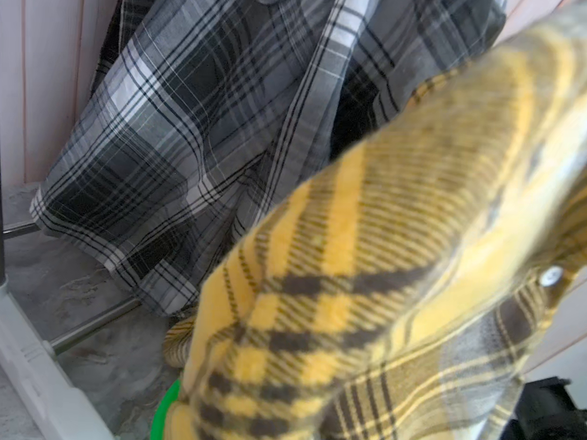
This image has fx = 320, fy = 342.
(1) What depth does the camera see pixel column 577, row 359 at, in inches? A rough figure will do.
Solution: 29 inches
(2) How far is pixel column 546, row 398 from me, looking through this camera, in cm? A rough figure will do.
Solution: 48 centimetres
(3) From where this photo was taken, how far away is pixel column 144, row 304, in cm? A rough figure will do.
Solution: 35 centimetres
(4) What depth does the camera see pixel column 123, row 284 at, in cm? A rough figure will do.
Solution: 35 centimetres
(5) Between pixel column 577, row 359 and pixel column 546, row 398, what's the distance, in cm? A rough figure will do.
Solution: 35 centimetres
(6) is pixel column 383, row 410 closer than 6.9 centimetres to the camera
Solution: no
